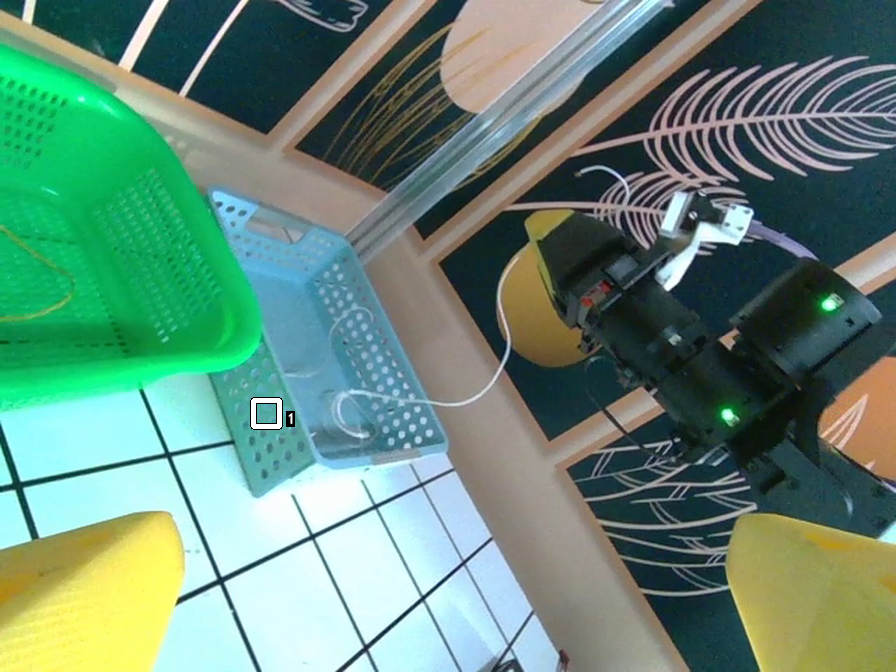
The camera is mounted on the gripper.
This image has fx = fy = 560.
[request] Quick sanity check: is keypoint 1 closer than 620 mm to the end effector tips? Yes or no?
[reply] Yes.
